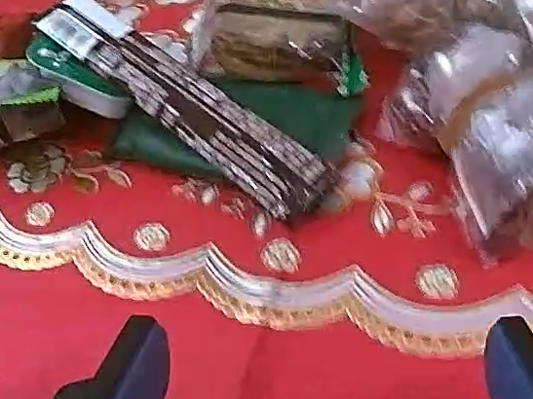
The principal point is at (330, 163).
Q1. What are the coordinates, in m, of the long dark snack bar in a camera-centered frame with axes x right, y down, z forward?
A1. (-0.020, -0.001, 0.192)

Q2. What is the camera-relative position of the dark green pouch, in m, with the axes x right, y down, z forward?
A2. (-0.004, -0.017, 0.212)

